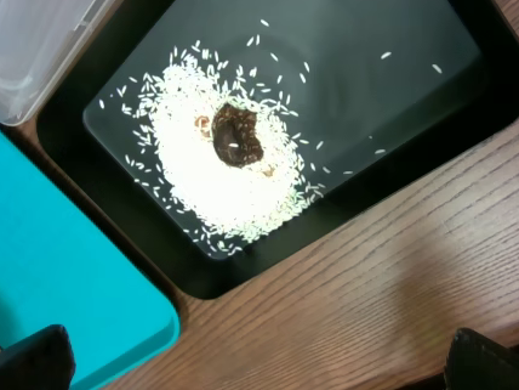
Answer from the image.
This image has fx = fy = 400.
I need the distance between the fingertips and the black tray at [426, 119]. I need it in cm. Roughly is fine. Just the number.
21
Does the TCP fall short of the teal tray at [30, 264] after 10 centimetres along its heading?
Yes
For alignment with the teal tray at [30, 264], would you move the gripper left or right?
left
